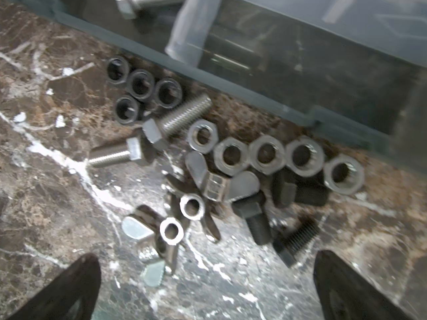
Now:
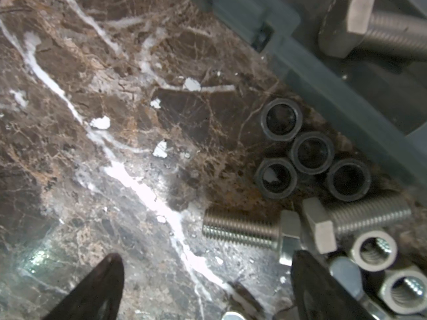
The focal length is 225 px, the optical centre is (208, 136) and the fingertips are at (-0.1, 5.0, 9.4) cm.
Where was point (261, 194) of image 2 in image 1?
[130, 128]
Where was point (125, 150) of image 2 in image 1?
[39, 130]
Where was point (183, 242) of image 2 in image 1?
[91, 183]
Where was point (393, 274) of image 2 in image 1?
[216, 147]
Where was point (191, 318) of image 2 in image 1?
[112, 242]
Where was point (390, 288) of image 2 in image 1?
[221, 159]
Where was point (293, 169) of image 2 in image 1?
[133, 100]
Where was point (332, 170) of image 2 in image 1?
[156, 90]
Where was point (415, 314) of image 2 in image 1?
[243, 170]
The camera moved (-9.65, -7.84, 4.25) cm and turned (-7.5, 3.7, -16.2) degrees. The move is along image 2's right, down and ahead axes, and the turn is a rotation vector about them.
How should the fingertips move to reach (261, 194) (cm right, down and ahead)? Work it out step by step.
Match in image 1: (130, 128)
Lens distortion: small
Corrected for the turn = (130, 128) rotated by (7.5, -3.7, 16.2) degrees = (122, 73)
Disparity in x = 122 - 261 = -139 px
Pixels from centre = 122 - 208 = -86 px
Depth = (focal length * move right - pixels from centre * move ahead) / disparity = (225 * (-9.65) - (-86) * 4.25) / (-139) = (-2171.25 - (-365.5)) / (-139) = -1805.75 / (-139) = 13.0 cm
Right of the camera ≈ 3.0 cm
Down from the camera ≈ 3.1 cm
From the fingertips = (right, down, depth) - fingertips = (3.0, 3.1, 13.0) - (-0.1, 5.0, 9.4) = (3.1, -1.9, 3.6) cm
Would closing now pinch that exact spot? no
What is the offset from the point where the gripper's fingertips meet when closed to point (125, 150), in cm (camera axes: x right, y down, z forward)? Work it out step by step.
Match in image 1: (39, 130)
Lens distortion: small
Corrected for the turn = (39, 130) rotated by (7.5, -3.7, 16.2) degrees = (24, 46)
Disparity in y = 46 - 150 = -104 px
Pixels from centre = 46 - 136 = -90 px
Depth = (focal length * move down - pixels from centre * move ahead) / disparity = (225 * (-7.84) - (-90) * 4.25) / (-104) = (-1764 - (-382.5)) / (-104) = -1381.5 / (-104) = 13.3 cm
Right of the camera = (x - centre x) * depth / focal length = (125 - 208) * 13.3 / 225 = -4.9 cm
Down from the camera = (y - centre y) * depth / focal length = (150 - 136) * 13.3 / 225 = 0.8 cm
From the fingertips = (right, down, depth) - fingertips = (-4.9, 0.8, 13.3) - (-0.1, 5.0, 9.4) = (-4.8, -4.2, 3.9) cm
Would closing now pinch that exact spot? no
